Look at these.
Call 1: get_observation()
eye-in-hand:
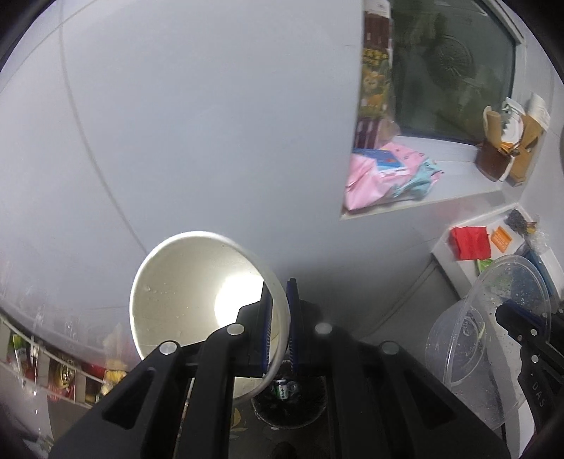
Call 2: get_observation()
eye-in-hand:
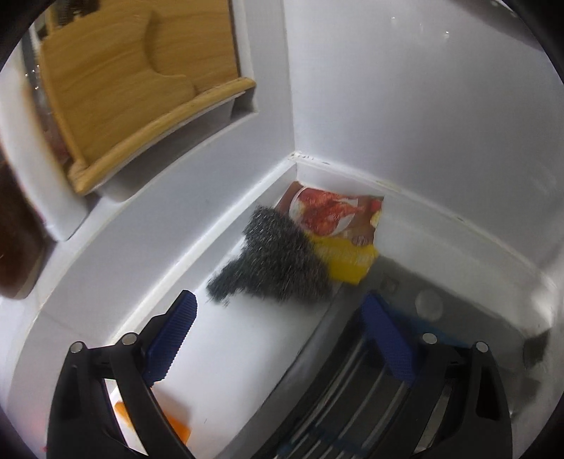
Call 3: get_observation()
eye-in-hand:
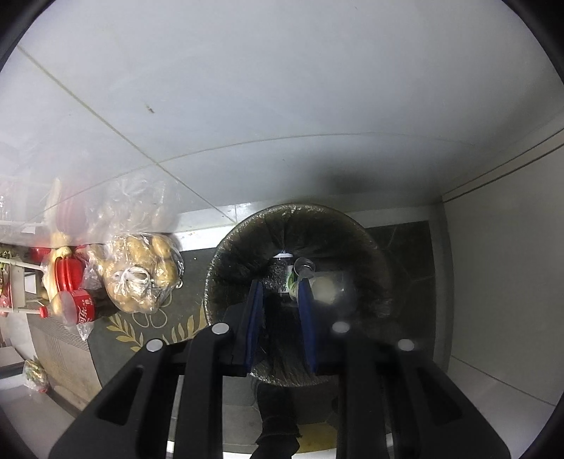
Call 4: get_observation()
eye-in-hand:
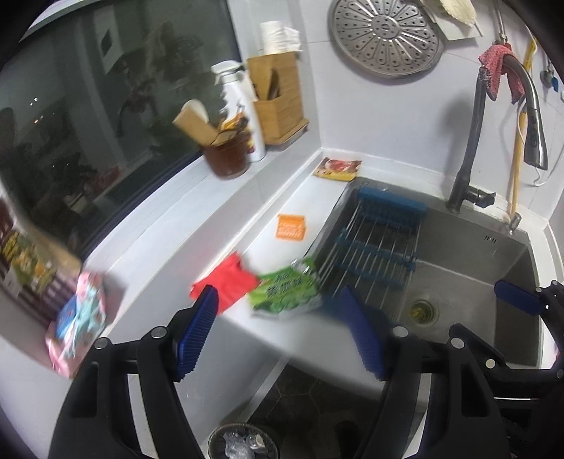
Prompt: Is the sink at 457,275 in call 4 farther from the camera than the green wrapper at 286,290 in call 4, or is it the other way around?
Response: sink

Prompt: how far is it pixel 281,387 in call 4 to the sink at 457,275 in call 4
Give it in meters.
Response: 0.919

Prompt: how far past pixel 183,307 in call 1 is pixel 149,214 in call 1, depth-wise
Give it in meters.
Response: 0.051

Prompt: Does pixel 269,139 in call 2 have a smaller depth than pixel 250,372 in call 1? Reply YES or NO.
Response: NO.

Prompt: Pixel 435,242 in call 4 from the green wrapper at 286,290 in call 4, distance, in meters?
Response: 0.475

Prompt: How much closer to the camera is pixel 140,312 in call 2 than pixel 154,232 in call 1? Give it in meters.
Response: 0.039

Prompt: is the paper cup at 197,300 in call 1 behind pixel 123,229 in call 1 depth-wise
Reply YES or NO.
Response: NO.

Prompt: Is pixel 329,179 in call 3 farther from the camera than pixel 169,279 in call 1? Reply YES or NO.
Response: YES.

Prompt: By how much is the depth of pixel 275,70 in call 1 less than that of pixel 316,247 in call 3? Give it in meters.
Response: 0.258

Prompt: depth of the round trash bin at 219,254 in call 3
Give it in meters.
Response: 0.295

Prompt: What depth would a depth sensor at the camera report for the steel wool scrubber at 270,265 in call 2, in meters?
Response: 0.188

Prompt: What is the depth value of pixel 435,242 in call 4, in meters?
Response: 0.517

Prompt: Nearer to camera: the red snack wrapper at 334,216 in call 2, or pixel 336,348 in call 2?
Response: pixel 336,348 in call 2

